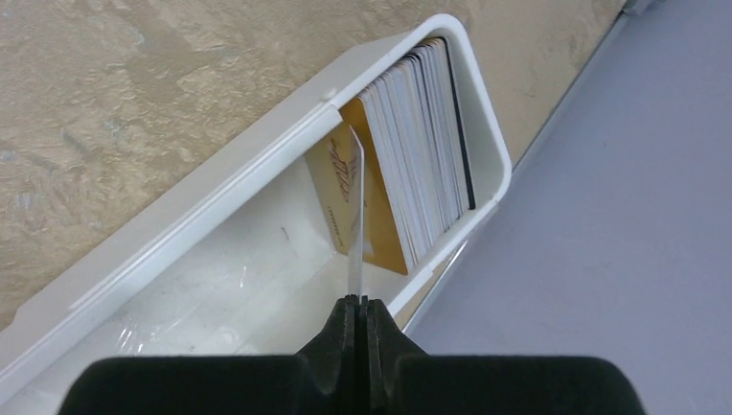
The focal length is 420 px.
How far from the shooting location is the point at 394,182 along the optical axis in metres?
0.18

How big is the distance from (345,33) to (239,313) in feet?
0.50

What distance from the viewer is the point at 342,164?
18.8 centimetres

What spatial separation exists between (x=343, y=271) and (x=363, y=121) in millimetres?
100

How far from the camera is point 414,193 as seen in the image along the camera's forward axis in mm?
188

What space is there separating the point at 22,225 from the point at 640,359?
1.041ft

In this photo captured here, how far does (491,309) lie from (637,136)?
0.18 metres

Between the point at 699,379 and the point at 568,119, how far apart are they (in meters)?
0.23

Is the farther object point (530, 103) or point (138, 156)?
point (530, 103)

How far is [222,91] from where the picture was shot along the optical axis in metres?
0.18

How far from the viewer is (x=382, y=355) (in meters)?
0.09

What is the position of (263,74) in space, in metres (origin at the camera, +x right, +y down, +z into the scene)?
(-0.048, -0.062, 0.194)

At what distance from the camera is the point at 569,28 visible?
1.026ft

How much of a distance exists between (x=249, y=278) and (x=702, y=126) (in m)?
0.34

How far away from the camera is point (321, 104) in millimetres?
153

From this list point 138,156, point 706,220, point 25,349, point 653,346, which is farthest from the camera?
point 706,220

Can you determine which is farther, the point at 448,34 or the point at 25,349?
the point at 448,34

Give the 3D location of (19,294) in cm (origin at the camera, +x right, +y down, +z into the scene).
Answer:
(-13.6, 3.4, 16.1)

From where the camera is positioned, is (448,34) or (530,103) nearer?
(448,34)

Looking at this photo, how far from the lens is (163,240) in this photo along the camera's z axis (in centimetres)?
13.0

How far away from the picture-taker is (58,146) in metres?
0.16

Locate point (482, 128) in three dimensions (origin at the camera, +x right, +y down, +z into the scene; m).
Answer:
(0.056, -0.038, 0.200)

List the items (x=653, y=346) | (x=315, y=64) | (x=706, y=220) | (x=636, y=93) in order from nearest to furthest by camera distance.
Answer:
(x=315, y=64)
(x=653, y=346)
(x=706, y=220)
(x=636, y=93)
